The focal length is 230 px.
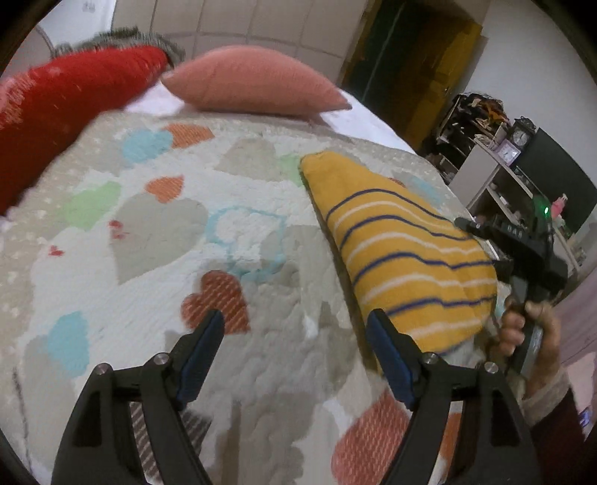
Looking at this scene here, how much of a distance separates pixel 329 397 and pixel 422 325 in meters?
0.093

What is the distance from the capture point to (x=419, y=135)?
2123mm

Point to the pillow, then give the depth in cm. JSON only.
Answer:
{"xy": [254, 80], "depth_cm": 38.2}

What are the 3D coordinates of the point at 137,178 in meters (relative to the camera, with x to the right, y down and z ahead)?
(-0.216, -0.097, 0.250)

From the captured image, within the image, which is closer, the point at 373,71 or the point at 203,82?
the point at 203,82

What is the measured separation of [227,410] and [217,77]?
0.533 meters

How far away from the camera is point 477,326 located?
192mm

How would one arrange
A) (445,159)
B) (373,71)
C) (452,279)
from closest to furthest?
(452,279)
(445,159)
(373,71)

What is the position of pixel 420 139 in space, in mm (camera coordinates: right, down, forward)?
(1423, -1253, 2111)

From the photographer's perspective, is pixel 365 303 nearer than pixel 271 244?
Yes

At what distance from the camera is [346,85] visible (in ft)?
7.745

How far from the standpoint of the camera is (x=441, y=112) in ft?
5.761

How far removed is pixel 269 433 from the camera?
125mm

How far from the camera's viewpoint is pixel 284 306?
7.77 inches

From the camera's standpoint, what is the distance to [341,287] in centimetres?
22.6

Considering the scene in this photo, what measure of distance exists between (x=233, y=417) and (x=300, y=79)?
0.569 meters

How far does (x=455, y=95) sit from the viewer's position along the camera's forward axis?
1.547 meters

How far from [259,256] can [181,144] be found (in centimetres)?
24.9
